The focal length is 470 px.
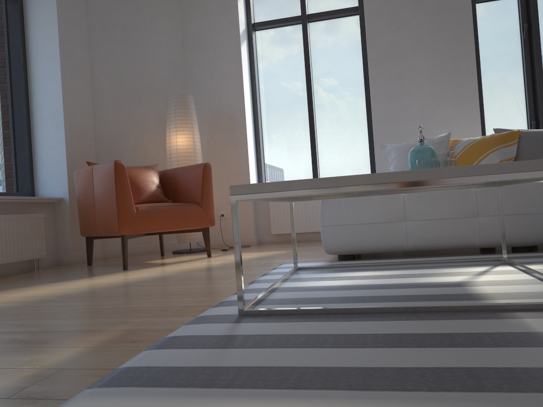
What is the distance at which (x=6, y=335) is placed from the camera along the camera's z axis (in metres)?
1.56

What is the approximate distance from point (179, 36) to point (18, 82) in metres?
1.73

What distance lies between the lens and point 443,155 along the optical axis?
2147 mm

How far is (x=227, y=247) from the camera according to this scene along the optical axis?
4914mm

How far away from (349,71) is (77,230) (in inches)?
128

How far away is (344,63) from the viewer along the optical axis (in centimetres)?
521

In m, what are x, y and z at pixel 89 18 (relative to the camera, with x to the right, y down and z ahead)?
(-1.78, -1.82, 4.62)

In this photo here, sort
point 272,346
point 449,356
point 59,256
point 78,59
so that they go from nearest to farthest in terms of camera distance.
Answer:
point 449,356 → point 272,346 → point 59,256 → point 78,59

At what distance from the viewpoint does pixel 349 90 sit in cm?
520

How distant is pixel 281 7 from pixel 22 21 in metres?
2.68

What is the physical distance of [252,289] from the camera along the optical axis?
2079 mm

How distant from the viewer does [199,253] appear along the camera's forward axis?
4471 millimetres

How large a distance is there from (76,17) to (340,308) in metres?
4.16

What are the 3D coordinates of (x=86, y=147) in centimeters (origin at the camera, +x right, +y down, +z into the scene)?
(-175, -53, 444)

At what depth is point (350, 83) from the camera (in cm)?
520

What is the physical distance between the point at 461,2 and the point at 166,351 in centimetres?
454

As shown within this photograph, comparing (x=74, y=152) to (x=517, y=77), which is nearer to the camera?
(x=74, y=152)

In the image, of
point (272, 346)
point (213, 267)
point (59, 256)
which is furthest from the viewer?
point (59, 256)

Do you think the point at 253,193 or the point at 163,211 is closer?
the point at 253,193

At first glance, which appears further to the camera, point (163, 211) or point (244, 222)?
point (244, 222)

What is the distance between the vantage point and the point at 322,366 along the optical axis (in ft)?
3.27

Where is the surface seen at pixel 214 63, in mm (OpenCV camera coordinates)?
(-613, -1507, 5054)

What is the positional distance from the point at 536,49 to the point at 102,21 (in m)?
4.33
